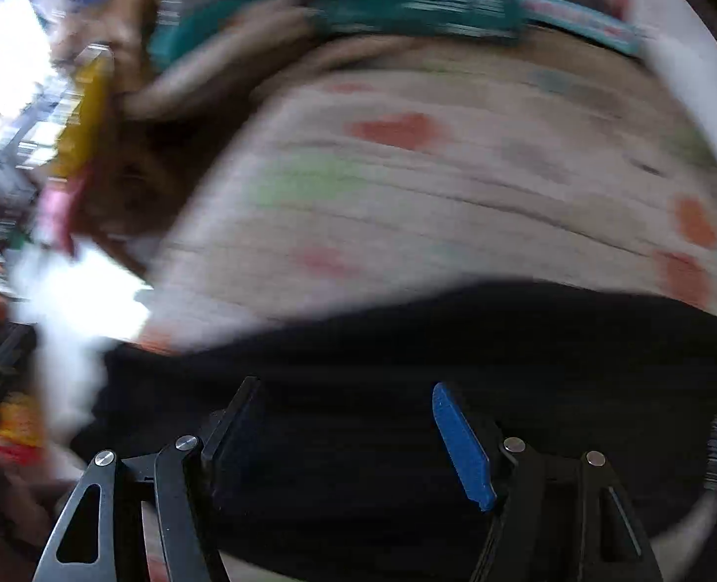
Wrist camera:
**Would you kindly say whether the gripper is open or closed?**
The gripper is open.

**The spot at 426,185 is how far from the camera, in millimeters? Roughly is fine.**
218 millimetres.

**Report the depth value at the spot at 426,357. Use millimeters. Roughly is fine.**
157 millimetres.

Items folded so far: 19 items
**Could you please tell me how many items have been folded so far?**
19 items

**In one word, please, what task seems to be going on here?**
Folding

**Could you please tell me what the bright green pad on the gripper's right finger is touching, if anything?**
The pad is blue, not green.

**Distance of point 270,441 from camera < 300 millimetres? Reply YES or NO.**
YES.

